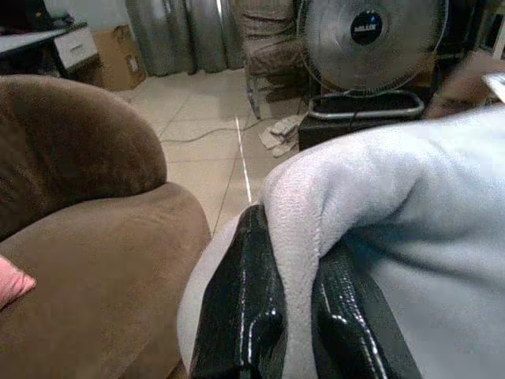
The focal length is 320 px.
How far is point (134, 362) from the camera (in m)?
0.51
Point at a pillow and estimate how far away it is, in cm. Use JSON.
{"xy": [16, 283], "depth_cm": 57.1}
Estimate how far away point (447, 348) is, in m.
0.09
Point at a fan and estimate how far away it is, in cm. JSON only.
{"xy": [367, 46], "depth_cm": 101.0}
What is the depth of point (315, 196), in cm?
7.0
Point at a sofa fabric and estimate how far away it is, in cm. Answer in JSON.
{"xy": [111, 262], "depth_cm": 63.0}
